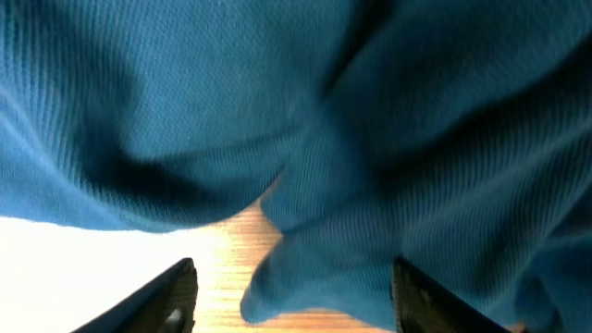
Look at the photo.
Tell me how to nudge the arm so it's aiming right at the blue garment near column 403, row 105. Answer in a sentence.
=> To face the blue garment head-on, the hand should translate 3.8 cm to the right and 4.6 cm up.
Along the approach vector, what's the offset from the TCP to the blue garment? Answer in a sentence.
=> The blue garment lies ahead of the gripper tips, along the gripper axis, by 3.1 cm.
